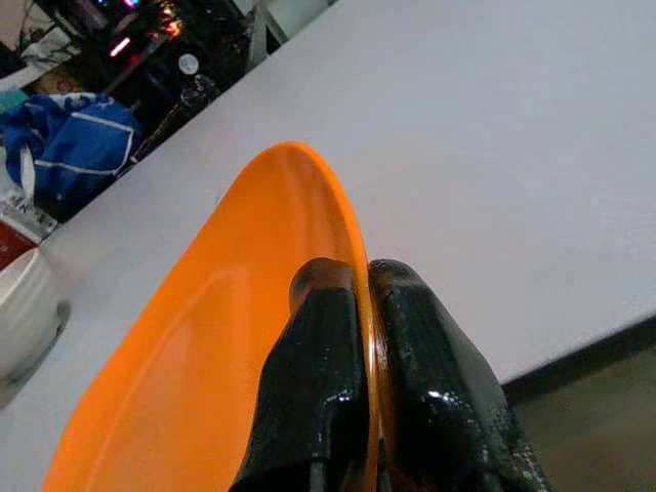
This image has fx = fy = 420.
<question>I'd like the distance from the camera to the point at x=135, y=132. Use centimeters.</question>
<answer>88.1 centimeters.</answer>
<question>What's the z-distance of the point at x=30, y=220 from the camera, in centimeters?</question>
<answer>84.3 centimeters.</answer>
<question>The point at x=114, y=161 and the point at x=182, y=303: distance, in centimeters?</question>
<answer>75.7 centimeters.</answer>
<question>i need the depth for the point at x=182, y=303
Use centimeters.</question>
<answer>22.4 centimeters.</answer>
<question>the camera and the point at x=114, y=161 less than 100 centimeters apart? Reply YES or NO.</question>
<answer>YES.</answer>
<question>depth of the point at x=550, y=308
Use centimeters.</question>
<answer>15.4 centimeters.</answer>
